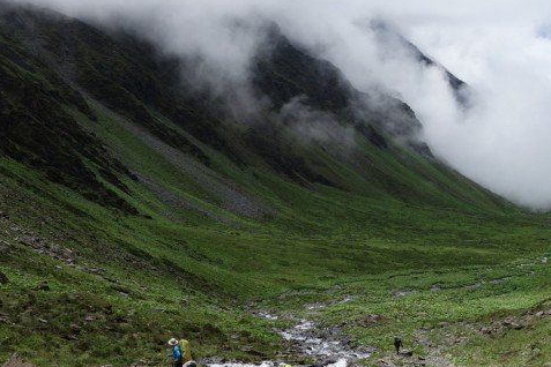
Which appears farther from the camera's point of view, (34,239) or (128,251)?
(128,251)

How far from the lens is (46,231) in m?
72.3

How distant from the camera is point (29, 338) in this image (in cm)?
3394

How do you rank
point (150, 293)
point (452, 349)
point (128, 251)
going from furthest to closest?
point (128, 251) → point (150, 293) → point (452, 349)

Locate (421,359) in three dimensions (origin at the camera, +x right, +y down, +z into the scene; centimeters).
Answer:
(1030, 1234, 4114)

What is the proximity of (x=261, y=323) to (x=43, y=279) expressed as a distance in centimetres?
1906

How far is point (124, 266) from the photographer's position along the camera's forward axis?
71.8 meters

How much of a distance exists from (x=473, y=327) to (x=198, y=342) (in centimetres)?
2622

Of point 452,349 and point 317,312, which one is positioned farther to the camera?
point 317,312

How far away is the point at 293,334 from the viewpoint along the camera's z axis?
5502 centimetres

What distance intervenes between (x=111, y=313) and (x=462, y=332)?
1146 inches

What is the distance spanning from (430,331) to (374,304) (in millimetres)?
18381

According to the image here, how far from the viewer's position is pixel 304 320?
63.8m

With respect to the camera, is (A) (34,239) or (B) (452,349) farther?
(A) (34,239)

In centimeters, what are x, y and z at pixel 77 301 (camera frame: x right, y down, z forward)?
(-1359, 831, 4418)

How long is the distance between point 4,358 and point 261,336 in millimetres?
21974

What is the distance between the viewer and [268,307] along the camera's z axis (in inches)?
2877

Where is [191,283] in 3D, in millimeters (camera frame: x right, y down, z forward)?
(-10059, 12403, 76275)

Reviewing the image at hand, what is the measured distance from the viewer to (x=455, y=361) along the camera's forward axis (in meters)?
37.7

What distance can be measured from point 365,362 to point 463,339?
40.6 feet

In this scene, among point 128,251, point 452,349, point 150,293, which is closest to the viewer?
point 452,349

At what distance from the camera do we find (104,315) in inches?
1673

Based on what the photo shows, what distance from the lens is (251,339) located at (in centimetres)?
4632
